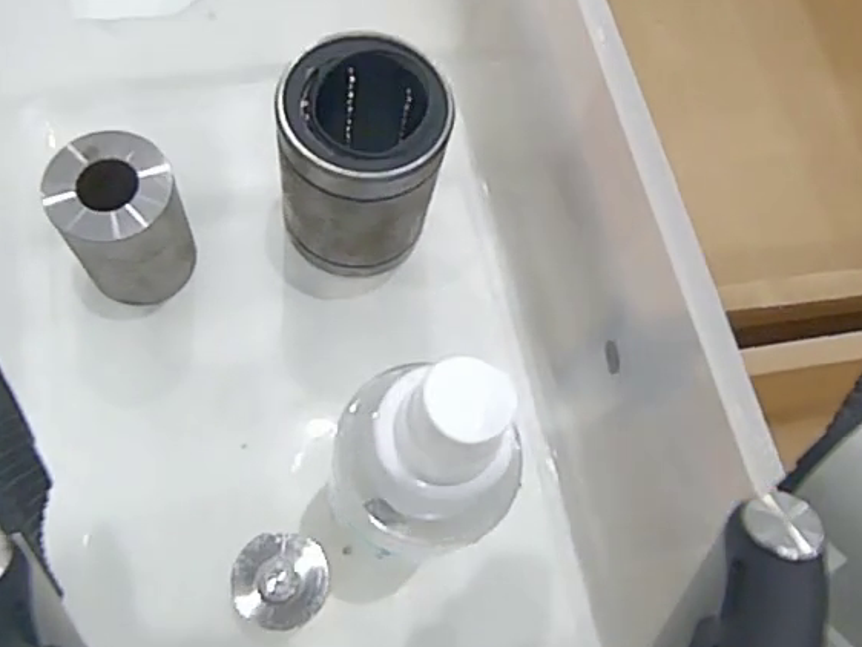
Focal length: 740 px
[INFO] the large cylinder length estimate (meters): 0.08
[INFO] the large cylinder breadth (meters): 0.05
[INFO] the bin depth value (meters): 0.18
